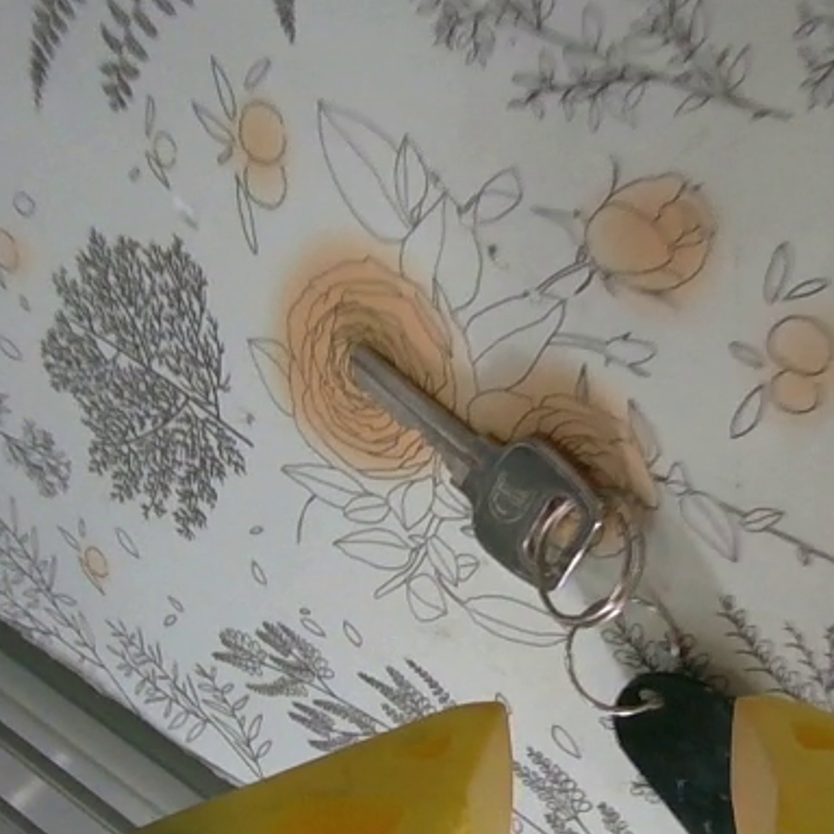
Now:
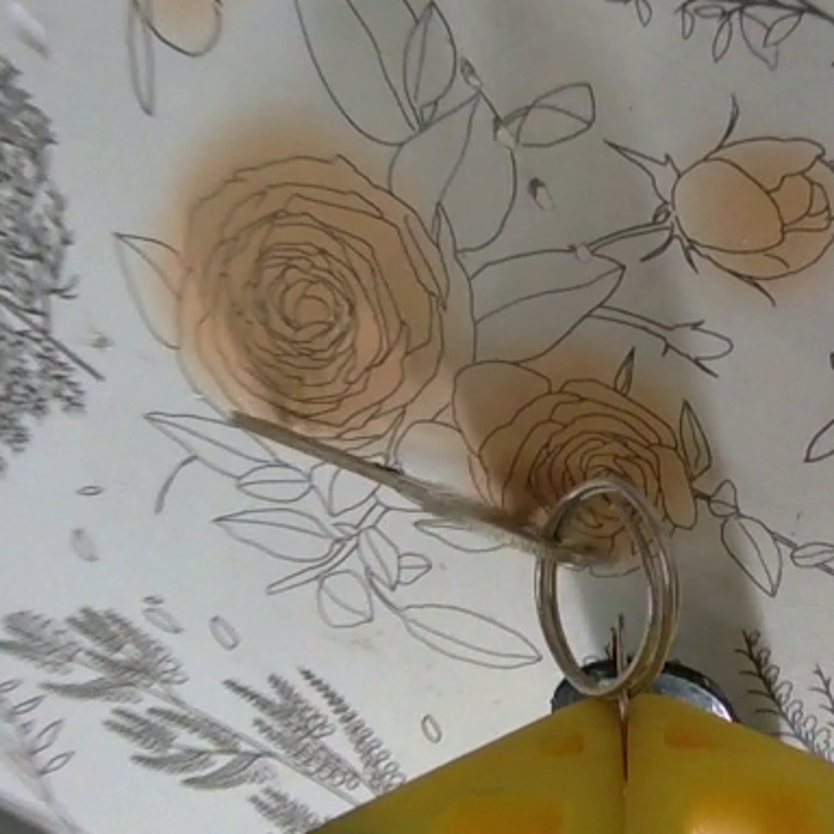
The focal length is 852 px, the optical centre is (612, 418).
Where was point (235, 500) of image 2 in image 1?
[344, 526]
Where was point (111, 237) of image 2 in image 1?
[246, 343]
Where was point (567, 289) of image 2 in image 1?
[529, 326]
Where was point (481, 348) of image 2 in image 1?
[480, 382]
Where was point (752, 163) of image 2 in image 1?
[636, 202]
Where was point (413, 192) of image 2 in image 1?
[417, 273]
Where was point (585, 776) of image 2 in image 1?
on the gripper
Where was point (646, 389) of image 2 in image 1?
[600, 396]
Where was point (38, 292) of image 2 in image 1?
[210, 389]
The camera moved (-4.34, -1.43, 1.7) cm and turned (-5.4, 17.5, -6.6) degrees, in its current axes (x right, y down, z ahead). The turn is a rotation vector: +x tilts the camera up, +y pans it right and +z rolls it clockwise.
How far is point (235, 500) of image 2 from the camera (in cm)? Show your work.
Match in image 1: (344, 526)
Lens distortion: small
Corrected for the turn = (344, 526) rotated by (5.4, -17.5, 6.6) degrees = (11, 403)
Parallax in x = 11 - 235 = -224 px
Pixels from centre = 11 - 612 = -601 px
Depth = (focal length × move right - pixels from centre × move ahead) / parallax = (852 × (-4.34) - (-601) × 1.7) / (-224) = (-3697.68 - (-1021.7)) / (-224) = -2675.98 / (-224) = 11.9 cm
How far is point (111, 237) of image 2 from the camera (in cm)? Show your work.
Match in image 1: (246, 343)
Lens distortion: small
Corrected for the turn = (246, 343) rotated by (5.4, -17.5, 6.6) degrees = (-112, 167)
Parallax in x = -112 - 111 = -223 px
Pixels from centre = -112 - 612 = -724 px
Depth = (focal length × move right - pixels from centre × move ahead) / parallax = (852 × (-4.34) - (-724) × 1.7) / (-223) = (-3697.68 - (-1230.8)) / (-223) = -2466.88 / (-223) = 11.1 cm
